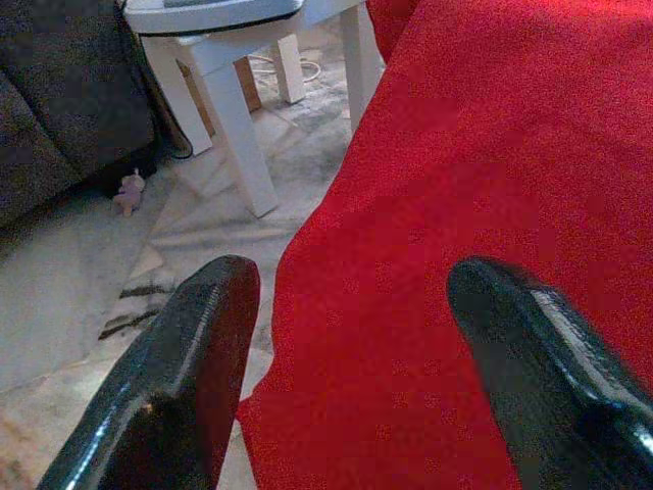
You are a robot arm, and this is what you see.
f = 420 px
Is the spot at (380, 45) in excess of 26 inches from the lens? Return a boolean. false
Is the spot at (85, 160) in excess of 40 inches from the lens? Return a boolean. false
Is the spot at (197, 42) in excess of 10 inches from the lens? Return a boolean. true
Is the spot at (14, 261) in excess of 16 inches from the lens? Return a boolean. true
